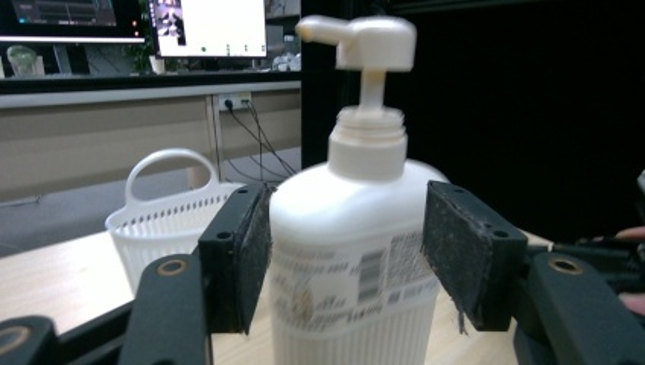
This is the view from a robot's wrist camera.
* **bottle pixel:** (353, 251)
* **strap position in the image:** No strap in view
